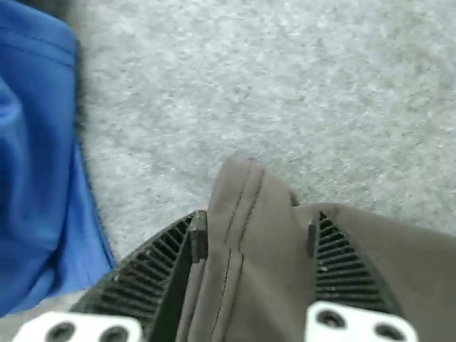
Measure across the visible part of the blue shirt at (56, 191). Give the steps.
Physical size ≈ 13.1 cm
Edges: (56, 294), (57, 19)
Size in the image = sqrt((57 - 56)^2 + (294 - 19)^2) = 275 px
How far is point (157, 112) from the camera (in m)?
0.159
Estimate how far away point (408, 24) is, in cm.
15.5
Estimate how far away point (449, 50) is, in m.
0.157
